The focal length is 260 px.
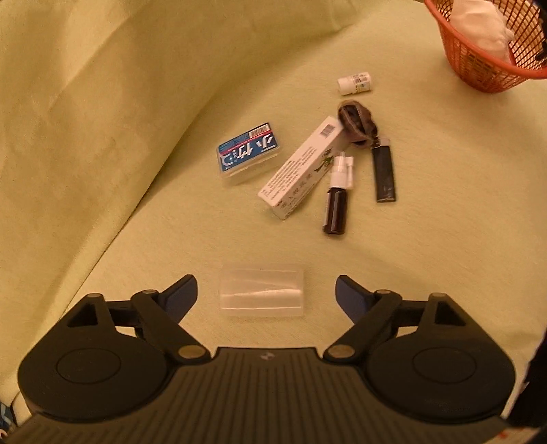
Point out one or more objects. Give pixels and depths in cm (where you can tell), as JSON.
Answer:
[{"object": "black lighter", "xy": [385, 171], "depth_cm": 24.1}, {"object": "white carton", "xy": [304, 169], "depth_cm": 25.0}, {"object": "clear plastic box", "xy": [262, 294]}, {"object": "small white bottle", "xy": [354, 83], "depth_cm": 29.7}, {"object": "sofa backrest", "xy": [103, 85], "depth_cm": 24.2}, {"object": "dark scrunchie", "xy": [357, 125], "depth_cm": 25.3}]

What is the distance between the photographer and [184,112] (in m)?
0.34

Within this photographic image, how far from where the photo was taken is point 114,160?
30.9 cm

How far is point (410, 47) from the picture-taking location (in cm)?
33.2

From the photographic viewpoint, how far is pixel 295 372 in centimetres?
5.4

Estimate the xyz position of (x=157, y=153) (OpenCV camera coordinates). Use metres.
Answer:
(-0.158, -0.090, 0.335)

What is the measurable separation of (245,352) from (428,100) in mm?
354

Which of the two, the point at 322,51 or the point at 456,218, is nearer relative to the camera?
the point at 456,218

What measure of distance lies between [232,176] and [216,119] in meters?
0.12

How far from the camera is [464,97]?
0.25 metres

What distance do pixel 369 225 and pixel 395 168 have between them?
0.237 feet

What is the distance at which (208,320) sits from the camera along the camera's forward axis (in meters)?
0.21

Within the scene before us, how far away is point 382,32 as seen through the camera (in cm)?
37.4

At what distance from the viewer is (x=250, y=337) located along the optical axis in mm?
200

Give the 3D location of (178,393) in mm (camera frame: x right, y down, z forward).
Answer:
(-20, 39, 44)

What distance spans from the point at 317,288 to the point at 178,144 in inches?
10.95

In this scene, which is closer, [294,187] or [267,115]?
[294,187]

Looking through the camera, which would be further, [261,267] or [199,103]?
[199,103]
